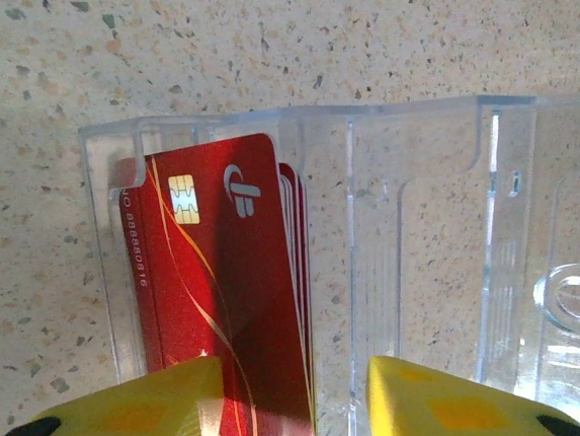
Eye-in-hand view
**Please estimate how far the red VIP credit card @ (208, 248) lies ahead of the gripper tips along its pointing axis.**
Estimated 0.6 centimetres.

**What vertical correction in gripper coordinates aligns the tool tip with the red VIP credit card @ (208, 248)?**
The gripper's vertical error to the red VIP credit card @ (208, 248), expressed in its own frame, is 3.1 centimetres up.

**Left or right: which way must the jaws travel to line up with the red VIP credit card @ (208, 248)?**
For the red VIP credit card @ (208, 248), it's left.

